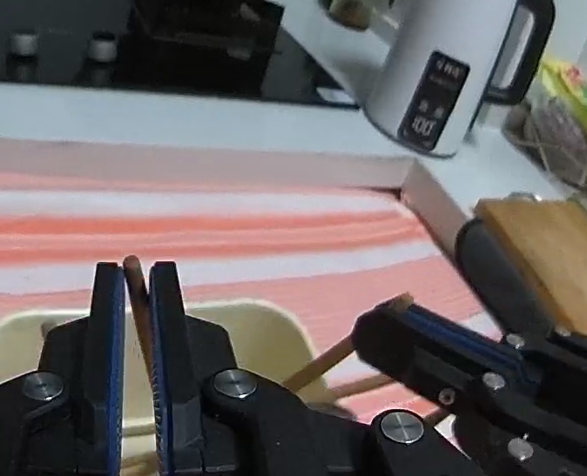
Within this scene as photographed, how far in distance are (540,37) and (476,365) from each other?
600 mm

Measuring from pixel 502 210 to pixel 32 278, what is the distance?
1.574ft

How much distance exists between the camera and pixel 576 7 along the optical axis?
74.5 cm

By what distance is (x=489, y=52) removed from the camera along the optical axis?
59.2 centimetres

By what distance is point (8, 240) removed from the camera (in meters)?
0.392

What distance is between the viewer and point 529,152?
79.4 cm

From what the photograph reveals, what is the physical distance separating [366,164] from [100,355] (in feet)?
1.838

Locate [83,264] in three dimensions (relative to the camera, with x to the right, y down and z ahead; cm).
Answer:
(-16.7, 2.5, 41.0)

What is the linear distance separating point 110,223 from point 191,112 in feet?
0.532

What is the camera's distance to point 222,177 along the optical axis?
0.535 meters

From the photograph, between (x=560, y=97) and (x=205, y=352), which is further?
(x=560, y=97)

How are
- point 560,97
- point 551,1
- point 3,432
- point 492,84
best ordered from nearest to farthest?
point 3,432 → point 551,1 → point 492,84 → point 560,97

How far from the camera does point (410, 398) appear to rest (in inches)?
17.16

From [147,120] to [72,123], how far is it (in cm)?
7.7

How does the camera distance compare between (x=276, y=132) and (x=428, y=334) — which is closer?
(x=428, y=334)

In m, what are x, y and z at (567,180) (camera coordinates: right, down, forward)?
(0.424, -0.064, 0.743)

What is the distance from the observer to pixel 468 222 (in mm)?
569

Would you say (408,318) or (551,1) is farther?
(551,1)

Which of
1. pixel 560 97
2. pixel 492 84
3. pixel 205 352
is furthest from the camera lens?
pixel 560 97

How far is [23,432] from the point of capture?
6.4cm

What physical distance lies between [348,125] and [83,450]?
2.012ft

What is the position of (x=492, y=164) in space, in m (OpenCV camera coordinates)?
(0.284, -0.090, 0.718)

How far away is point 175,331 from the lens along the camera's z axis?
0.091 metres
